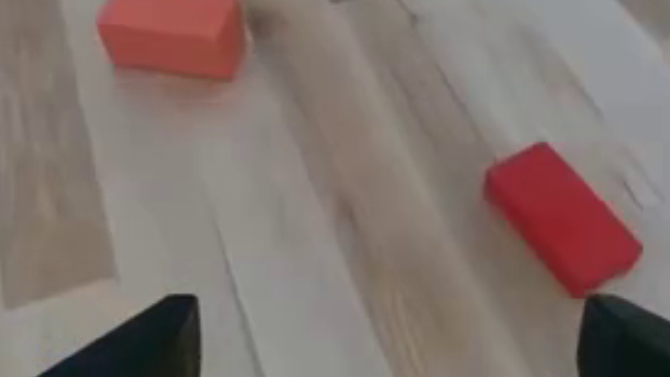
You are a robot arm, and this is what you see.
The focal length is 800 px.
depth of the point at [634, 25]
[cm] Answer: The depth is 38.5 cm.
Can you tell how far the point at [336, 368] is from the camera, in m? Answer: I'd estimate 0.293 m.
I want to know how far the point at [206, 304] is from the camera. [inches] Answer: Approximately 12.2 in.
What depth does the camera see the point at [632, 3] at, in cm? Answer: About 39.3 cm.
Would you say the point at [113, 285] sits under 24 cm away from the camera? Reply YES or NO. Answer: NO.
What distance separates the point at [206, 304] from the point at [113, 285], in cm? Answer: I get 4.0 cm.
